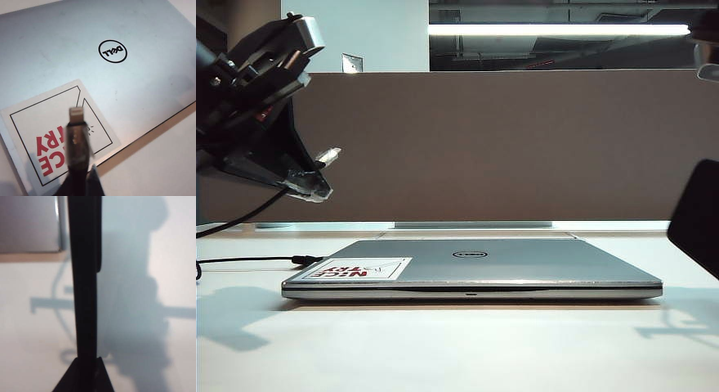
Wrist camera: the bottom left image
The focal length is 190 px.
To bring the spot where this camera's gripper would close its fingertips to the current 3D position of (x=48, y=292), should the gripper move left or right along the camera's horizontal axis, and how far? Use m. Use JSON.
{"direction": "left", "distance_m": 0.049}

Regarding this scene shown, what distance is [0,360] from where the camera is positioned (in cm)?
23.7

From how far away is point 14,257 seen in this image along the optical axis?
203 mm

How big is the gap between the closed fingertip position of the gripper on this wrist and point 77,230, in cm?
6.8

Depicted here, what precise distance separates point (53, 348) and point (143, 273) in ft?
0.434

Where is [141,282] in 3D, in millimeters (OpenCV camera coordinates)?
(43, -11, 183)

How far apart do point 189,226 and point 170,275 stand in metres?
0.047

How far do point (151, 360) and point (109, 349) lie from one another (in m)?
0.047

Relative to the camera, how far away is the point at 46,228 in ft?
0.573

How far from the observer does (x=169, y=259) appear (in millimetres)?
173

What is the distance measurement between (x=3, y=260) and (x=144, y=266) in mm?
151

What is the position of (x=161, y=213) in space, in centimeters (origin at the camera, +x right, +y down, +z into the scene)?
(5.8, -7.4, 16.8)

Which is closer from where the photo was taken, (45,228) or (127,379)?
(45,228)

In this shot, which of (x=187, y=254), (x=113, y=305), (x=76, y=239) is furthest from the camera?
(x=113, y=305)

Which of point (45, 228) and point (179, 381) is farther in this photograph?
point (179, 381)

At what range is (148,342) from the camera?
0.194 m

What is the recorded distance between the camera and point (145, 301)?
186 mm

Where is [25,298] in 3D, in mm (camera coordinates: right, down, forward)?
(-81, 5, 212)

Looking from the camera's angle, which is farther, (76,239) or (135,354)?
(135,354)

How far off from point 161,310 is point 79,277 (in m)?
0.139

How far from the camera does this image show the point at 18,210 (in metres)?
0.177

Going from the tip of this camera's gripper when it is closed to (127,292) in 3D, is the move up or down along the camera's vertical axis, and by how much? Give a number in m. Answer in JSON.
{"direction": "up", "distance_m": 0.038}

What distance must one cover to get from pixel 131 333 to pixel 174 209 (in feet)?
0.413

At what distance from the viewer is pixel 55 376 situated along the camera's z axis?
8.90 inches

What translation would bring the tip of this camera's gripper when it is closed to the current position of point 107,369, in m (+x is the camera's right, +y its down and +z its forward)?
(0.016, 0.048, 0.114)

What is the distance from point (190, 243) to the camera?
16.7cm

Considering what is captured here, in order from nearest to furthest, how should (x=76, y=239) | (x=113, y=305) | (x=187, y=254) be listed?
(x=76, y=239)
(x=187, y=254)
(x=113, y=305)
